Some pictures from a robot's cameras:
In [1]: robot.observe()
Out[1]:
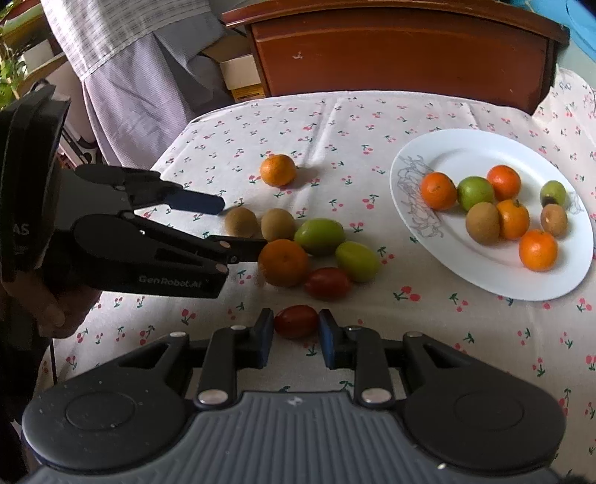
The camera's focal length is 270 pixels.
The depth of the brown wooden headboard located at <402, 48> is 277 millimetres.
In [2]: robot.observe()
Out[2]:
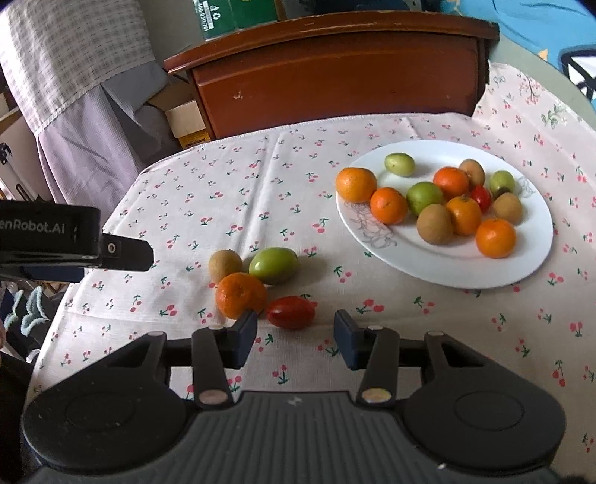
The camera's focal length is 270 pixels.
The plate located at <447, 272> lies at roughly 163 millimetres from the camera.
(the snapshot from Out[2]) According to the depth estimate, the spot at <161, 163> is 426 millimetres from the camera.
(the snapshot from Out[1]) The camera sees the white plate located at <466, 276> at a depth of 152 millimetres.
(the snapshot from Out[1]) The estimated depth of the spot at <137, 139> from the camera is 545 millimetres.
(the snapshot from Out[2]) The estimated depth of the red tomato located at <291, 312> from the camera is 164 millimetres.
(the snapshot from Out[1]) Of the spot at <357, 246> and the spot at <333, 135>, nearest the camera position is the spot at <357, 246>.
